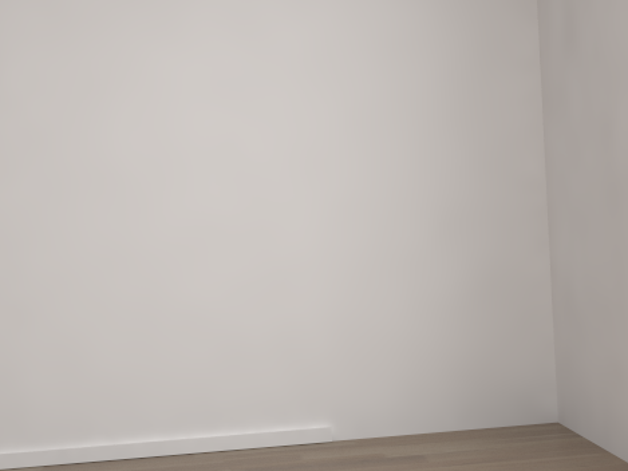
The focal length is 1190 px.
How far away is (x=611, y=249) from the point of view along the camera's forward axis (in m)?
4.35

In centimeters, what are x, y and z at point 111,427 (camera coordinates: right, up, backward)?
(-84, -80, -497)

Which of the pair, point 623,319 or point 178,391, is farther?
point 178,391

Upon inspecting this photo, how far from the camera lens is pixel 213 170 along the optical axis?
500cm

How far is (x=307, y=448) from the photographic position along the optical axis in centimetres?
493

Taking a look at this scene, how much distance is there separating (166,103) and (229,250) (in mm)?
665

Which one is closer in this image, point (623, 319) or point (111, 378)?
point (623, 319)

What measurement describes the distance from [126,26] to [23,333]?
133cm

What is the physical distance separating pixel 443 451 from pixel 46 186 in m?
1.94

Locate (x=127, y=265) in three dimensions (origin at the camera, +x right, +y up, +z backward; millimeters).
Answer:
(-769, -125, -4966)

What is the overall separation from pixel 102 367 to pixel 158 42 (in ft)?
4.49

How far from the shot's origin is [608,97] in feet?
14.1

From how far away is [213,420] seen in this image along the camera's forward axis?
5.01 metres

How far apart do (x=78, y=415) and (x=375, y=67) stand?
191cm

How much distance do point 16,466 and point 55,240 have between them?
0.94 m

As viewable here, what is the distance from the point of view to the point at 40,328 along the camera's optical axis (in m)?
4.94

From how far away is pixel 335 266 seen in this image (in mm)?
5052

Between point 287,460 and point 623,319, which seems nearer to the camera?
point 623,319

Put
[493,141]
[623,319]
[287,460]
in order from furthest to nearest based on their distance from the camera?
[493,141]
[287,460]
[623,319]

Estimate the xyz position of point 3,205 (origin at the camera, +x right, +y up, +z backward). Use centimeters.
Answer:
(-126, 12, -491)

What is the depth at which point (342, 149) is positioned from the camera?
5.04 metres

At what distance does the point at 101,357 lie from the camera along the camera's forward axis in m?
4.96

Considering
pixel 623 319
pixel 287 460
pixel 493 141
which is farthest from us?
pixel 493 141
